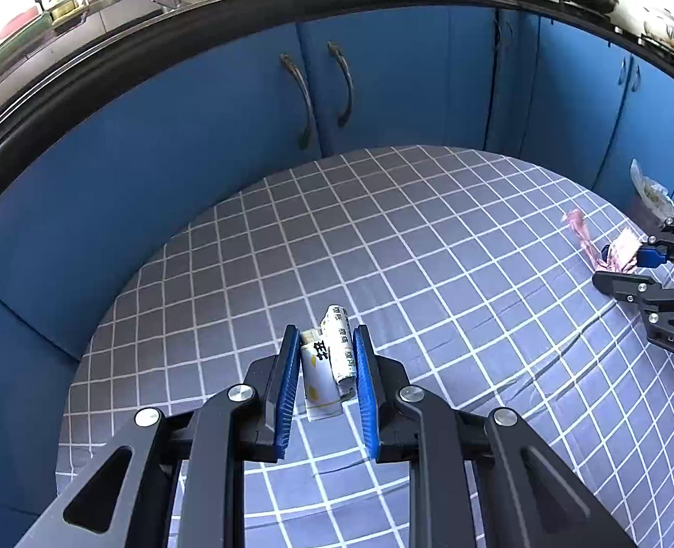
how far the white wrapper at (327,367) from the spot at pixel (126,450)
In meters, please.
0.071 meters
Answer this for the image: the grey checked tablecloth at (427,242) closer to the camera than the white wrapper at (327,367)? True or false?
false
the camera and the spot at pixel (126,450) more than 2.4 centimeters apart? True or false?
true
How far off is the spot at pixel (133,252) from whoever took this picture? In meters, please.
0.229 meters
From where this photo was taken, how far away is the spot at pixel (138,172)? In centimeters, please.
20.0 centimeters
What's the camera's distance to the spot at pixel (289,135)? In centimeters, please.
30.3 centimeters
